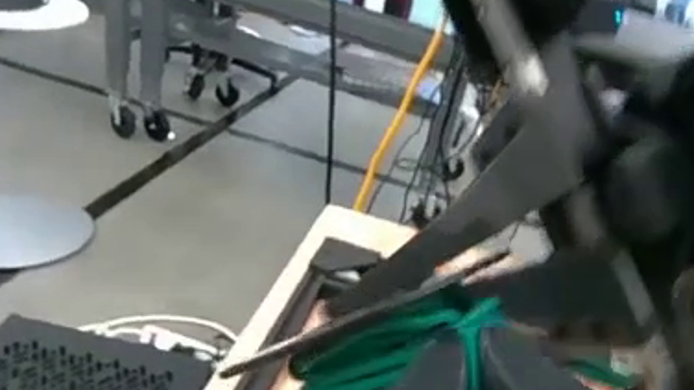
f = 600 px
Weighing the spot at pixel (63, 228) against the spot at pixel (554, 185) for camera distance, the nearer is the spot at pixel (554, 185).
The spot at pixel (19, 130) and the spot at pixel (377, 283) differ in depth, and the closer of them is the spot at pixel (377, 283).
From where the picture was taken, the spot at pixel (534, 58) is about seventeen centimetres away.
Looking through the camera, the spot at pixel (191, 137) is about two hundred fifty-eight centimetres away.
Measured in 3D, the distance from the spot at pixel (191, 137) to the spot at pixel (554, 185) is two hundred fifty-four centimetres.
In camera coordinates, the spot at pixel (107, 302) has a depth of one hundred sixty centimetres.
